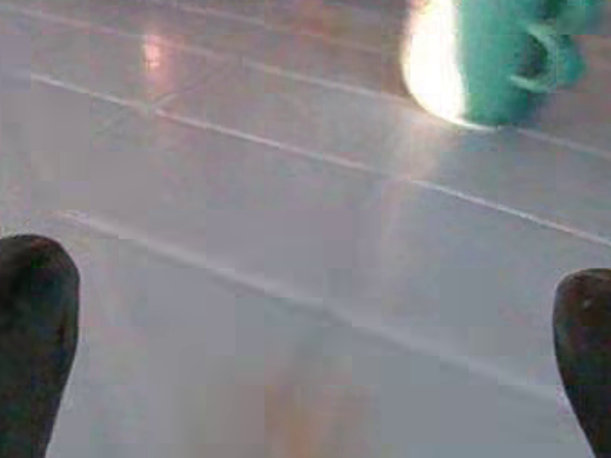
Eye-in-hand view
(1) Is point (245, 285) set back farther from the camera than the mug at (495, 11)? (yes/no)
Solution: no
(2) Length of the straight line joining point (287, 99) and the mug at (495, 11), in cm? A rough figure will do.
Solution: 11
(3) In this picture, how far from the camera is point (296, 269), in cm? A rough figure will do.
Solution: 23
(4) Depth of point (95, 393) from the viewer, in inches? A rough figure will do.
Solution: 7
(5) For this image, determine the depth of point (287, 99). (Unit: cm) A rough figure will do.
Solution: 38
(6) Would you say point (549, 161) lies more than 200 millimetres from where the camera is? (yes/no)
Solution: yes
